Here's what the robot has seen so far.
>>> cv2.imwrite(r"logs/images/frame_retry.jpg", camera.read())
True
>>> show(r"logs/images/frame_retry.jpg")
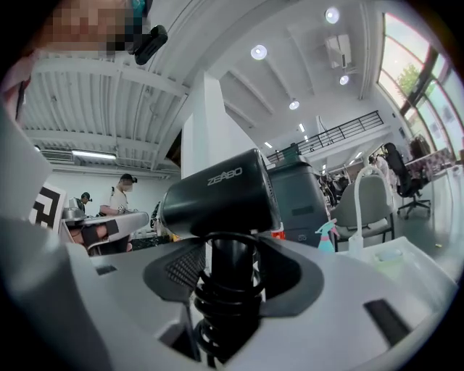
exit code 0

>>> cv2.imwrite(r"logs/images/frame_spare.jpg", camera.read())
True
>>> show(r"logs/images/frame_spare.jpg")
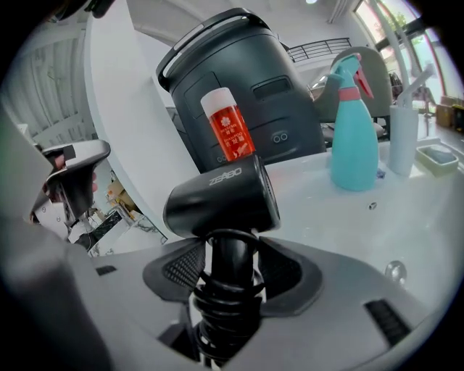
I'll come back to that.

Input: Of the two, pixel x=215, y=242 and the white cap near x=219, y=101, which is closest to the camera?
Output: pixel x=215, y=242
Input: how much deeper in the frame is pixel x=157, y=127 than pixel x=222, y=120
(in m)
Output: 0.15 meters
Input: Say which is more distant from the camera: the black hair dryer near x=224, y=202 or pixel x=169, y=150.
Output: pixel x=169, y=150
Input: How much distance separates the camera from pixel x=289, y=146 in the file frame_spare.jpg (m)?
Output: 0.33 meters
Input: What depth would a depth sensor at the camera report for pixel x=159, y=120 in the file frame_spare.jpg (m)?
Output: 0.32 meters
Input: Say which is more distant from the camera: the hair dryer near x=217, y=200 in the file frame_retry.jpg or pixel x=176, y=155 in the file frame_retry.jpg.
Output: pixel x=176, y=155 in the file frame_retry.jpg
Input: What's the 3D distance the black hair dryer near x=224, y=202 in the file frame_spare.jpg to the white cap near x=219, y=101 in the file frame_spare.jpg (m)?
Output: 0.16 meters
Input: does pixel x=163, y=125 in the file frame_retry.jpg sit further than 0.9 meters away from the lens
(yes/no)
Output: yes
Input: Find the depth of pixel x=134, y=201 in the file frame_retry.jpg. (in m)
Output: 2.83 meters
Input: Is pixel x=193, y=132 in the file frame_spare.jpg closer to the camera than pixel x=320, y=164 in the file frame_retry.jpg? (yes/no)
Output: yes
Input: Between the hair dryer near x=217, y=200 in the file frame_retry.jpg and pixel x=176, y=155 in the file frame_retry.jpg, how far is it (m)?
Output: 3.05 meters
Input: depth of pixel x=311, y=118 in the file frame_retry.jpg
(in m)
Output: 4.47 meters
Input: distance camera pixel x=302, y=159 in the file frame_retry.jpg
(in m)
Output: 0.57 meters
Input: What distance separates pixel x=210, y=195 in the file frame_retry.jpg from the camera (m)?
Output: 0.09 meters
